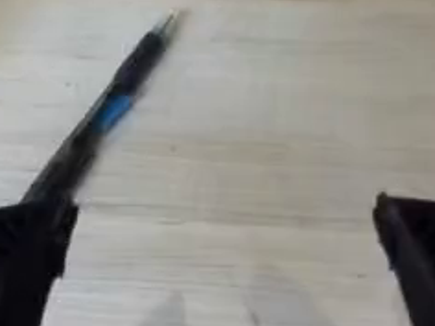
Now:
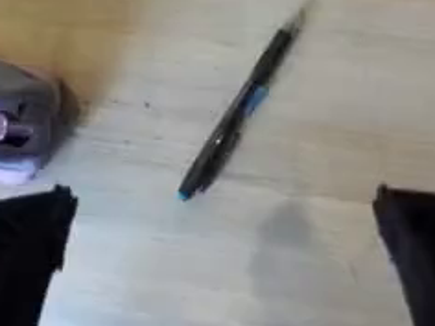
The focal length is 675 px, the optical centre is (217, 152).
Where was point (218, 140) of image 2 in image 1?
[65, 160]
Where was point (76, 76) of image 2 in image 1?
out of view
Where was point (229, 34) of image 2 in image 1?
[86, 47]
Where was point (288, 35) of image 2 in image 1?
[157, 40]
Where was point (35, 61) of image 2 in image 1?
out of view
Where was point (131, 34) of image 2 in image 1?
out of view
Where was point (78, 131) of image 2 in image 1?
out of view
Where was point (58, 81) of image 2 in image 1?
out of view
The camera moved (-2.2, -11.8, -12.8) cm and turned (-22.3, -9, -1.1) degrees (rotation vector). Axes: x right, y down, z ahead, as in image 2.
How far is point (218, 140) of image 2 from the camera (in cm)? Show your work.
Match in image 1: (65, 160)
Lens distortion: small
Corrected for the turn = (65, 160) rotated by (22.3, 9, 1.1) degrees = (170, -115)
Shift in y = -115 - 140 = -255 px
Pixels from centre = -115 - 152 = -267 px
Depth = (focal length * move down - pixels from centre * move ahead) / shift = (675 * (-11.8) - (-267) * (-12.8)) / (-255) = (-7965 - 3417.6) / (-255) = -11382.6 / (-255) = 44.6 cm
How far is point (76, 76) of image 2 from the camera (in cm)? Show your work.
Match in image 1: out of view, so can't triangulate
Depth by eye: about 48.3 cm
